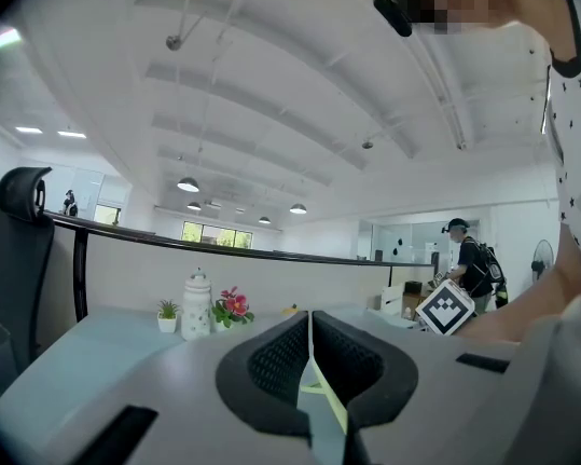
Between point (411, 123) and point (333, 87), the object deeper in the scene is point (411, 123).
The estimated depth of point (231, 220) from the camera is 5.97 metres.
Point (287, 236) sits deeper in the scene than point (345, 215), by 1.62 metres.
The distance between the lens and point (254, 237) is 5.78 metres.
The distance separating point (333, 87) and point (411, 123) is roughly 1.72 metres.
